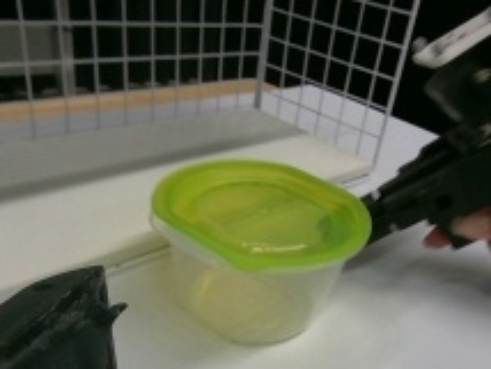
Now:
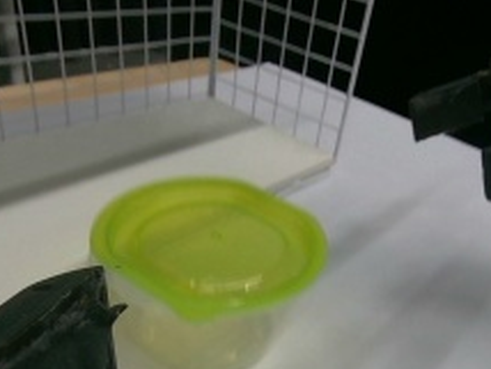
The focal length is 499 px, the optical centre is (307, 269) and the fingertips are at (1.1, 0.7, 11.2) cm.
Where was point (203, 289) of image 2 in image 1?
[253, 250]
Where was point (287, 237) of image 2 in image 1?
[331, 213]
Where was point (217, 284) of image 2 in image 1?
[266, 247]
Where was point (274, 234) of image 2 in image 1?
[318, 210]
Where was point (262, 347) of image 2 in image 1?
[305, 321]
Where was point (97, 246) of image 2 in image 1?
[158, 209]
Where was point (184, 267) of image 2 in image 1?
[236, 231]
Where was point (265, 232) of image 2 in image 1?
[310, 209]
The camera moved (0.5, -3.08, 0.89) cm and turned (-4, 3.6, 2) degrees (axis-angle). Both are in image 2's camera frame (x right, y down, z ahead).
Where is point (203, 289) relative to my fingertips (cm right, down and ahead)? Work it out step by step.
Match in image 1: (253, 250)
Lens distortion: small
Without the rotation = (253, 250) rotated by (4, -3.6, -2) degrees = (219, 217)
Parallax in y = 217 − 289 = -72 px
Pixels from centre = 217 − 269 = -52 px
Depth = (focal length × move down − pixels from centre × move ahead) ÷ parallax = (499 × (-3.08) − (-52) × 0.89) ÷ (-72) = (-1536.92 − (-46.28)) ÷ (-72) = -1490.64 ÷ (-72) = 20.7 cm
Right of the camera = (x − centre x) × depth ÷ focal length = (203 − 307) × 20.7 ÷ 499 = -4.3 cm
Down from the camera = (y − centre y) × depth ÷ focal length = (289 − 269) × 20.7 ÷ 499 = 0.8 cm
Offset = (right, down, depth) − fingertips = (-4.3, 0.8, 20.7) − (1.1, 0.7, 11.2) = (-5.4, 0.1, 9.5) cm
Is that point where the fingertips would close? no
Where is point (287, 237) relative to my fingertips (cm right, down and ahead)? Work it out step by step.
Match in image 1: (331, 213)
Lens distortion: small
Without the rotation = (331, 213) rotated by (4, -3.6, -2) degrees = (297, 177)
Parallax in y = 177 − 237 = -60 px
Pixels from centre = 177 − 269 = -92 px
Depth = (focal length × move down − pixels from centre × move ahead) ÷ parallax = (499 × (-3.08) − (-92) × 0.89) ÷ (-60) = (-1536.92 − (-81.88)) ÷ (-60) = -1455.04 ÷ (-60) = 24.3 cm
Right of the camera = (x − centre x) × depth ÷ focal length = (287 − 307) × 24.3 ÷ 499 = -1.0 cm
Down from the camera = (y − centre y) × depth ÷ focal length = (237 − 269) × 24.3 ÷ 499 = -1.6 cm
Offset = (right, down, depth) − fingertips = (-1.0, -1.6, 24.3) − (1.1, 0.7, 11.2) = (-2.1, -2.3, 13.1) cm
Is that point where the fingertips would close? no
